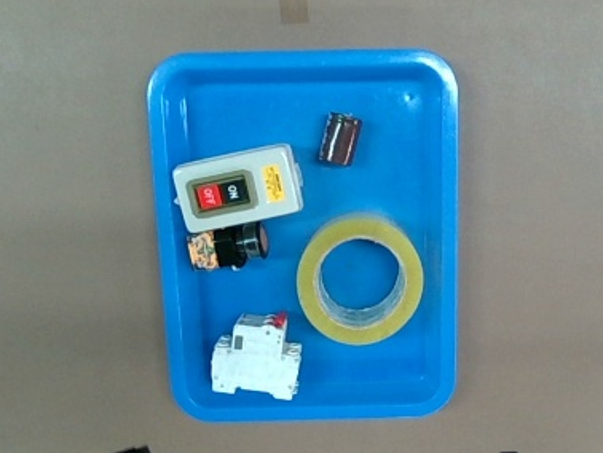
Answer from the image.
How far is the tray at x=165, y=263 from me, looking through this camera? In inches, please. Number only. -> 22
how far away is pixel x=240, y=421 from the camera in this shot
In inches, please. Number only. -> 23
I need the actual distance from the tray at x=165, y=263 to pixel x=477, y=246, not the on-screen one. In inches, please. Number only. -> 11
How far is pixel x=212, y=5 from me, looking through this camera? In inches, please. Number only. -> 22
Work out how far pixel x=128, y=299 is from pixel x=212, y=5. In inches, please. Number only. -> 11
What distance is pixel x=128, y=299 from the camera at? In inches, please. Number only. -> 24
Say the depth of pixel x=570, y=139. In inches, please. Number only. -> 21
